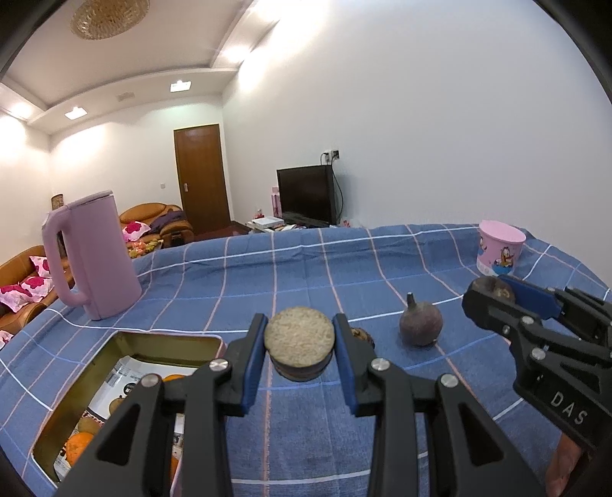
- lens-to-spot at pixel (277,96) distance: 7 feet
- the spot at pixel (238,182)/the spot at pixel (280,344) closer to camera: the spot at pixel (280,344)
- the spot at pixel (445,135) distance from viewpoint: 3 feet
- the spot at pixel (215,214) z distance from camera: 14 feet
